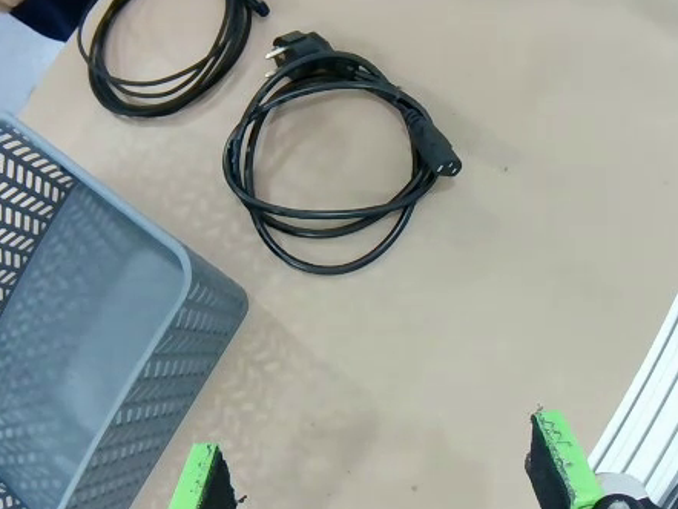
The distance from the camera to the point at column 566, row 345 is 37.6 cm.
Taking the point at column 140, row 449 as the reference, the smaller coil near column 172, row 32 is farther away by 11.2 cm.
The range from the camera to the grey basket near column 29, row 385 is 42.8 cm.
Checking the point at column 431, row 503 against the point at column 427, row 2, the one with less depth is the point at column 431, row 503.
The depth of the larger coil near column 336, row 155 is 42.2 cm.
The image puts the point at column 77, row 428 at a depth of 41.7 cm.
The image puts the point at column 513, row 413 at a depth of 37.3 cm.
